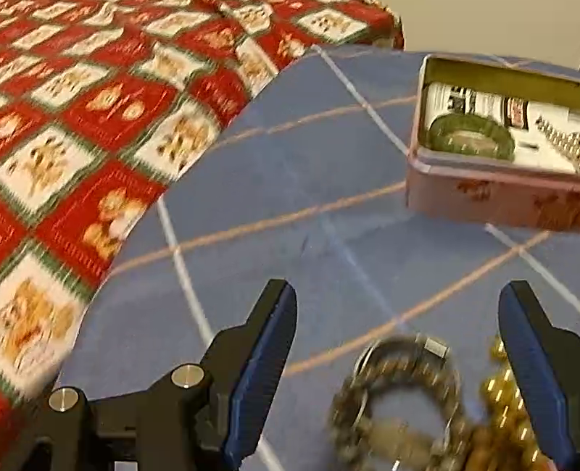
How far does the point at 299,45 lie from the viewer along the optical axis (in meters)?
0.468

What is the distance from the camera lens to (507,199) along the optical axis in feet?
0.808

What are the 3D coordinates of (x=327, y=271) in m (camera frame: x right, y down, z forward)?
(0.020, 0.020, 0.245)

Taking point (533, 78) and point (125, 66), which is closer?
point (533, 78)

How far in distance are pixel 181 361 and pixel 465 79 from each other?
316mm

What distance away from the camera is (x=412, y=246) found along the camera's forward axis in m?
0.256

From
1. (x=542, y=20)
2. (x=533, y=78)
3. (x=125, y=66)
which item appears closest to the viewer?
(x=533, y=78)

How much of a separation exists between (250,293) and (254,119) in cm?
16.3

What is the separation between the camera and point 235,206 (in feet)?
0.908

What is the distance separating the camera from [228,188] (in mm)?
290

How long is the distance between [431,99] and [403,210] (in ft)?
0.449

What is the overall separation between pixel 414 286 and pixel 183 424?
18.5 centimetres

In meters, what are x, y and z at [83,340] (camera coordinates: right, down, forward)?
(-0.110, 0.057, 0.212)

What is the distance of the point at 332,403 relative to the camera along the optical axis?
0.583 feet

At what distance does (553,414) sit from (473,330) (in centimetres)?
15.2

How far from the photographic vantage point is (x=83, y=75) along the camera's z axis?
1.380 ft

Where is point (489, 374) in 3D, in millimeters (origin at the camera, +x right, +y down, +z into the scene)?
(93, 71, 194)

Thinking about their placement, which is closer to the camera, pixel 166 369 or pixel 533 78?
pixel 166 369

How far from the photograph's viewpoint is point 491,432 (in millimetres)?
148

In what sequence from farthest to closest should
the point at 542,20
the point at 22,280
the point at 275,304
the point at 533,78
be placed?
the point at 542,20, the point at 533,78, the point at 22,280, the point at 275,304

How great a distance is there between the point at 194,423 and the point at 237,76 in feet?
1.245

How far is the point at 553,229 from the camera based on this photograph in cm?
25.2

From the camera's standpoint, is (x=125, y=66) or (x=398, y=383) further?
(x=125, y=66)
